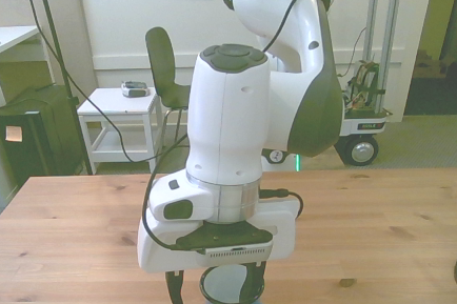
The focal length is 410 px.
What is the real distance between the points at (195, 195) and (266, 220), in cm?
10.8
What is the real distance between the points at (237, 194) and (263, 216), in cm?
6.9
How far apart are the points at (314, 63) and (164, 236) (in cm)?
28.5
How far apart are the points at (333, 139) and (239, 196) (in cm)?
13.9
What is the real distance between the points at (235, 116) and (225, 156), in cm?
4.4
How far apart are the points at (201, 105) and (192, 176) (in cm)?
8.0
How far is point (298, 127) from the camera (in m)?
0.478
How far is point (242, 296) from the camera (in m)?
0.564
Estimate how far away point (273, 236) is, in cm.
52.0
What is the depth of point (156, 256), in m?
0.491
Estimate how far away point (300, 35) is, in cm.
57.5
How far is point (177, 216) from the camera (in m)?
0.456
